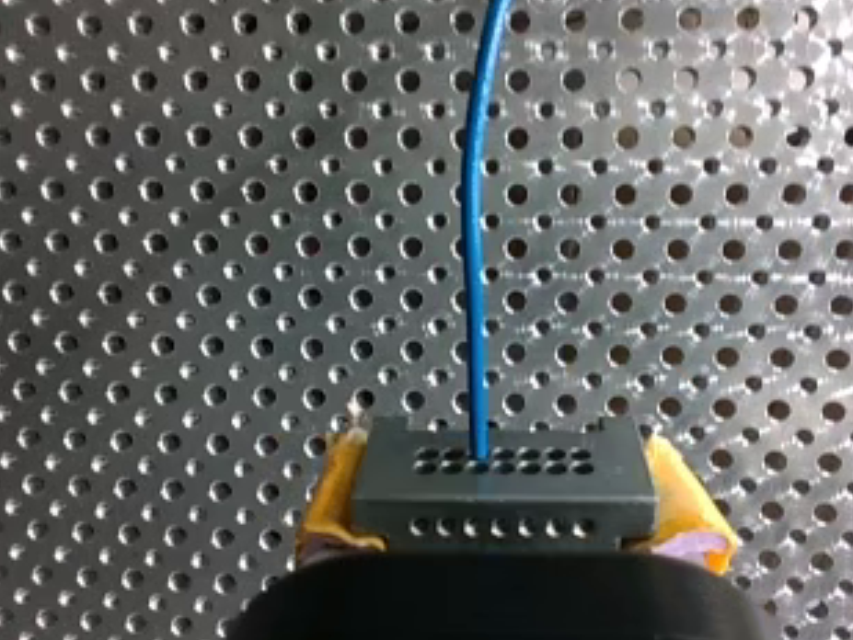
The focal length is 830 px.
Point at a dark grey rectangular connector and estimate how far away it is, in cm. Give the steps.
Location: (559, 492)
Opposite edges: (357, 485), (652, 485)
Span in the image = 652 - 357 = 295 px
Physical span ≈ 3.9 cm
Depth = focal length × physical span / span in the image = 830 × 3.9 / 295 = 11.0 cm
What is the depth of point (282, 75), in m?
0.309
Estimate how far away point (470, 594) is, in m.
0.079
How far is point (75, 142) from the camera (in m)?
0.319
